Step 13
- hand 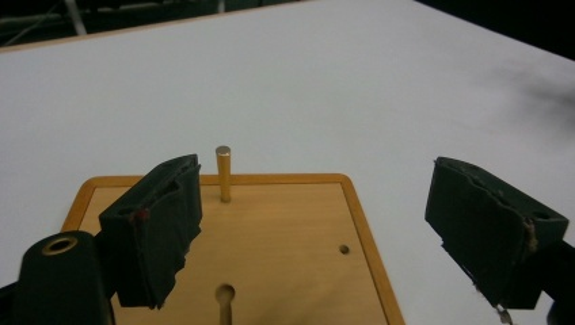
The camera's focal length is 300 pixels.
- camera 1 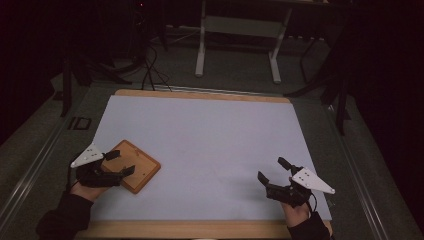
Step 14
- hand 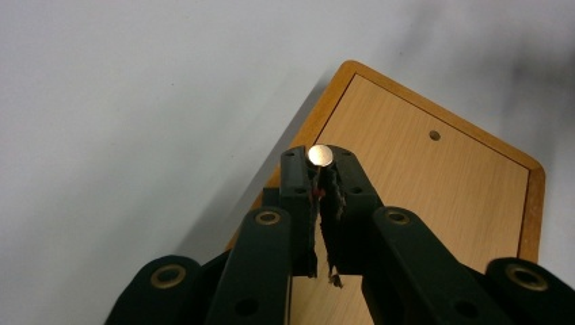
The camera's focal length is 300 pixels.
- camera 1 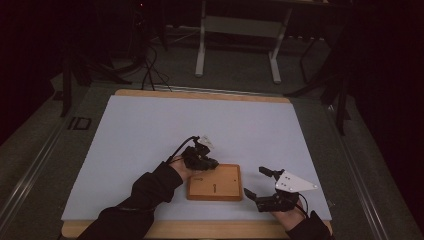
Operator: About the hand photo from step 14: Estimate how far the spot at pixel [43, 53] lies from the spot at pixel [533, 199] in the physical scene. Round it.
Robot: 0.26 metres
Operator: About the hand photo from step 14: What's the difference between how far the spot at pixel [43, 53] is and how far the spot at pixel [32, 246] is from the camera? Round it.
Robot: 0.03 metres
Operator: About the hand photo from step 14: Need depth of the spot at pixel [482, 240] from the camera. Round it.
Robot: 0.13 metres
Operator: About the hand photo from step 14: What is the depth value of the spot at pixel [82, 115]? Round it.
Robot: 0.14 metres
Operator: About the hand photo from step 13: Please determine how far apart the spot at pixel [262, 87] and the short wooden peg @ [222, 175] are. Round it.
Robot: 0.17 metres
